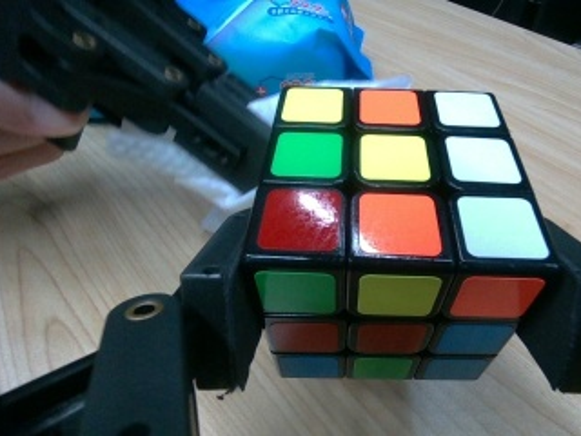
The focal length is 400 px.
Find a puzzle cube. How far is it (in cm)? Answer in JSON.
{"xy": [394, 237], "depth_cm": 7.4}
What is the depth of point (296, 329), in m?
0.087
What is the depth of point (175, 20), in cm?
13.4
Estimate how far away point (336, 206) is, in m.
0.078
